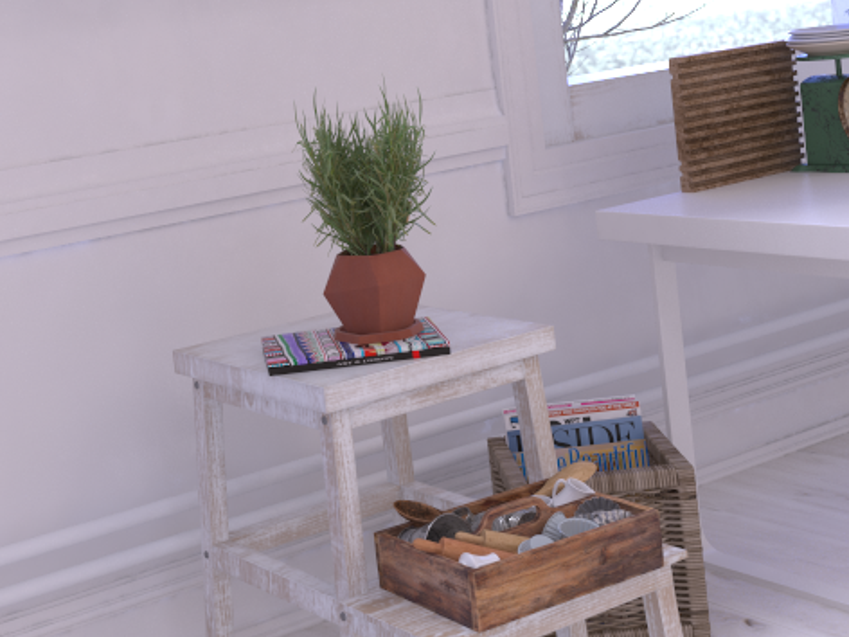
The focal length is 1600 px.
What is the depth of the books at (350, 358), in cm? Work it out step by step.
Endpoints: (264, 358), (445, 340)
True size ≈ 25.4 cm
Size in the image = √((445 − 264)² + (358 − 340)²) = 182 px
Distance from the camera = focal length × true size ÷ size in the image = 1600 × 25.4 ÷ 182 = 223.3 cm
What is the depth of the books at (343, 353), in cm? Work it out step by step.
Endpoints: (264, 354), (444, 335)
True size ≈ 25.3 cm
Size in the image = √((444 − 264)² + (354 − 335)²) = 181 px
Distance from the camera = focal length × true size ÷ size in the image = 1600 × 25.3 ÷ 181 = 223.6 cm
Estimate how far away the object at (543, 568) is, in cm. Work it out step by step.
Endpoints: (384, 590), (647, 506)
True size ≈ 35.8 cm
Size in the image = √((647 − 384)² + (590 − 506)²) = 276 px
Distance from the camera = focal length × true size ÷ size in the image = 1600 × 35.8 ÷ 276 = 207.5 cm
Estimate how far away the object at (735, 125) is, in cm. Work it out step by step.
Endpoints: (728, 48), (743, 180)
True size ≈ 23.6 cm
Size in the image = √((743 − 728)² + (180 − 48)²) = 133 px
Distance from the camera = focal length × true size ÷ size in the image = 1600 × 23.6 ÷ 133 = 283.9 cm
